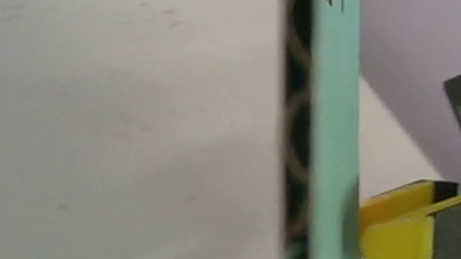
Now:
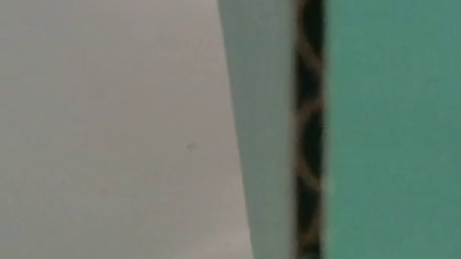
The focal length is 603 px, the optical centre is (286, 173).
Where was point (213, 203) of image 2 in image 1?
[87, 250]
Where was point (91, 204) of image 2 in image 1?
out of view
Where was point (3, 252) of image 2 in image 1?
out of view
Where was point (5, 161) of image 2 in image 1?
out of view
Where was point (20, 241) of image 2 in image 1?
out of view
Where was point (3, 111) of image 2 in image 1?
out of view
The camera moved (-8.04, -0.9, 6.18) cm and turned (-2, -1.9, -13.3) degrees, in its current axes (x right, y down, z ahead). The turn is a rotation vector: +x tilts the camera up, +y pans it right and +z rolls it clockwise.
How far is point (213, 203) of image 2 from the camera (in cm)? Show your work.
Same point in image 1: (87, 250)
Lens distortion: small
Corrected for the turn = (87, 250) rotated by (2, 1.9, 13.3) degrees = (99, 183)
Disparity in x = 99 - 213 = -114 px
Pixels from centre = 99 - 286 = -187 px
Depth = (focal length * move right - pixels from centre * move ahead) / disparity = (603 * (-8.04) - (-187) * 6.18) / (-114) = (-4848.12 - (-1155.66)) / (-114) = -3692.46 / (-114) = 32.4 cm
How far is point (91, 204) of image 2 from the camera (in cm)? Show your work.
Same point in image 1: out of view, so can't triangulate
Estimated depth ~ 27.2 cm
